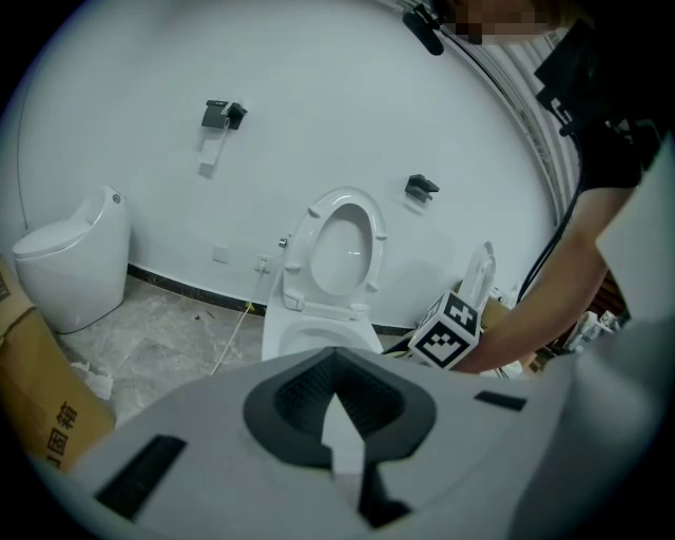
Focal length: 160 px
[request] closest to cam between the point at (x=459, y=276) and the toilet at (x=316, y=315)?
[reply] The toilet at (x=316, y=315), it seems.
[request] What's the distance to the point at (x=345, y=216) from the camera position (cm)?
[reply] I'd say 55.6 cm.
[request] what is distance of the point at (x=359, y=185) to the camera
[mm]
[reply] Depth: 796 mm.
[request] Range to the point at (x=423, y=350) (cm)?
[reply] The camera is 17.8 cm from the point at (x=423, y=350).
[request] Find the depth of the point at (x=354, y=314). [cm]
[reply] 56.1 cm.
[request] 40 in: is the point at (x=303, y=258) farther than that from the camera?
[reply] nope
